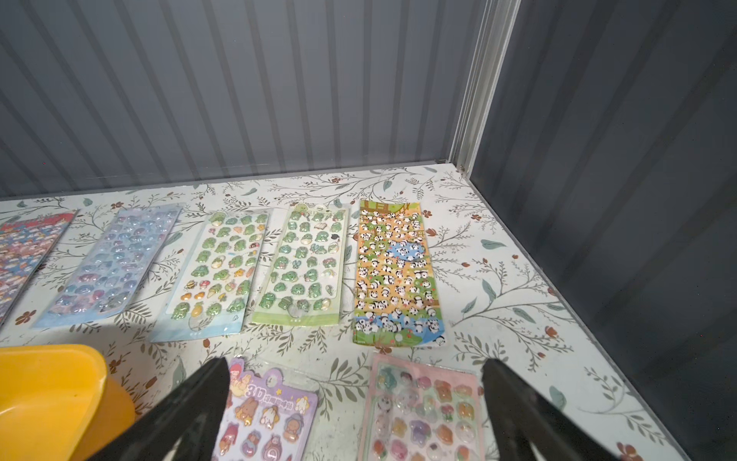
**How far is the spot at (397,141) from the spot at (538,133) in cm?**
~23.3 cm

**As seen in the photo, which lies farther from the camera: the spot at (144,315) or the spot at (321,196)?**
the spot at (321,196)

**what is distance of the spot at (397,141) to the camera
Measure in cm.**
~51.2 cm

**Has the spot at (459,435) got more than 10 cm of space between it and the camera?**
yes

